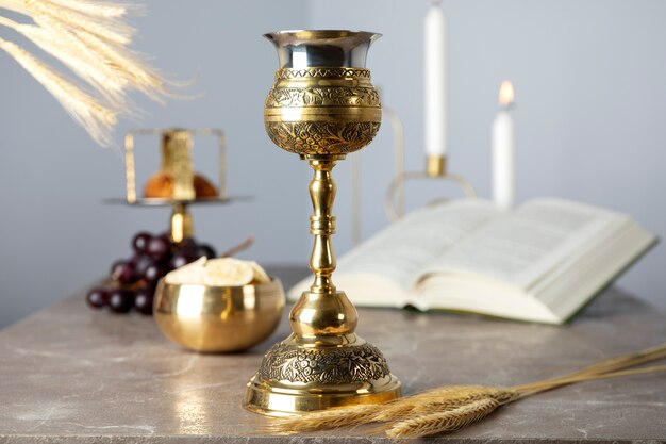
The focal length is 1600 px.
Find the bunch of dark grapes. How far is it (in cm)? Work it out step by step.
Pixel: (144, 272)
Edges: (93, 307), (193, 239)
Apparent size = √((193 − 93)² + (307 − 239)²) = 121 px
True size ≈ 10.1 cm
Distance = focal length × true size ÷ apparent size = 1600 × 10.1 ÷ 121 = 133.6 cm
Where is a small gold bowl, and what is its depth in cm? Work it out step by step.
Pixel: (218, 314)
Edges: (154, 316), (281, 313)
Apparent size = √((281 − 154)² + (316 − 313)²) = 127 px
True size ≈ 9.0 cm
Distance = focal length × true size ÷ apparent size = 1600 × 9.0 ÷ 127 = 113.4 cm
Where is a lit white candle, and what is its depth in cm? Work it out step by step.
Pixel: (504, 151)
Edges: (503, 209), (505, 81)
Apparent size = √((505 − 503)² + (209 − 81)²) = 128 px
True size ≈ 12.1 cm
Distance = focal length × true size ÷ apparent size = 1600 × 12.1 ÷ 128 = 151.2 cm
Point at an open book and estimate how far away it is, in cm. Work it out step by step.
Pixel: (494, 259)
Edges: (289, 294), (653, 243)
Apparent size = √((653 − 289)² + (294 − 243)²) = 368 px
True size ≈ 31.6 cm
Distance = focal length × true size ÷ apparent size = 1600 × 31.6 ÷ 368 = 137.4 cm
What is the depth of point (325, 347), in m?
1.002
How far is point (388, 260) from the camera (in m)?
1.392
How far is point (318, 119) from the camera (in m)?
0.973
